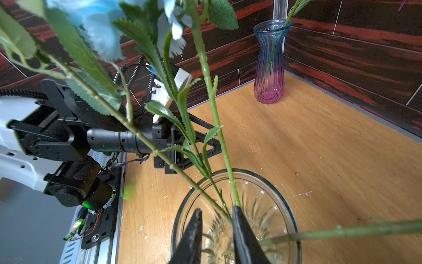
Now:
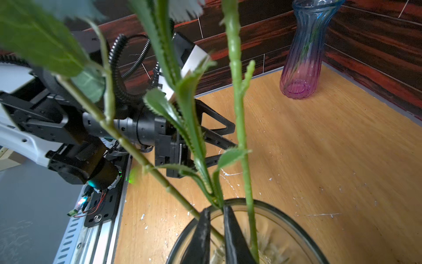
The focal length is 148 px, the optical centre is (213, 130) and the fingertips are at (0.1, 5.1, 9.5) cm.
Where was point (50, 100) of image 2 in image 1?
[59, 122]
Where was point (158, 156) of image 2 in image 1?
[156, 158]
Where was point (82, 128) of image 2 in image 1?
[86, 144]
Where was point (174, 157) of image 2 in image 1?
[170, 157]
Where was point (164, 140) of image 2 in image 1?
[161, 143]
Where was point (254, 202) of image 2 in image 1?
[233, 171]
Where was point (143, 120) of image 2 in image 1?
[141, 131]
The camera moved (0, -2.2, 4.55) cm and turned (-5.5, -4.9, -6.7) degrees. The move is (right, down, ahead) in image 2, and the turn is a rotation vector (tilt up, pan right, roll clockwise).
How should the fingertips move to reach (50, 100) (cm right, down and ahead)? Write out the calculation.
Same point in image 1: (59, 122)
Lens distortion: small
Without the rotation = (59, 122) rotated by (5.5, 4.9, 6.7) degrees = (84, 93)
Shift in x = 84 - 50 = 34 px
Pixels from centre = 84 - 213 = -129 px
Depth = (focal length · move right - pixels from centre · move ahead) / shift = (148 · 0 - (-129) · 4.55) / 34 = (0 - (-586.95)) / 34 = 586.95 / 34 = 17.3 cm
Right of the camera ≈ -19.2 cm
Down from the camera ≈ -3.3 cm
From the fingertips = (right, down, depth) - fingertips = (-19.2, -3.3, 17.3) - (0.1, 5.1, 9.5) = (-19.3, -8.4, 7.8) cm
Is that point where the fingertips would close? no
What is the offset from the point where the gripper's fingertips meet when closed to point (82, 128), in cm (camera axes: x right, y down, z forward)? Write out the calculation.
Same point in image 1: (86, 144)
Lens distortion: small
Without the rotation = (86, 144) rotated by (5.5, 4.9, 6.7) degrees = (107, 116)
Shift in x = 107 - 82 = 25 px
Pixels from centre = 107 - 213 = -106 px
Depth = (focal length · move right - pixels from centre · move ahead) / shift = (148 · 0 - (-106) · 4.55) / 25 = (0 - (-482.3)) / 25 = 482.3 / 25 = 19.3 cm
Right of the camera = (x - centre x) · depth / focal length = (82 - 213) · 19.3 / 148 = -17.1 cm
Down from the camera = (y - centre y) · depth / focal length = (128 - 130) · 19.3 / 148 = -0.3 cm
From the fingertips = (right, down, depth) - fingertips = (-17.1, -0.3, 19.3) - (0.1, 5.1, 9.5) = (-17.2, -5.4, 9.8) cm
Is that point where the fingertips would close? no
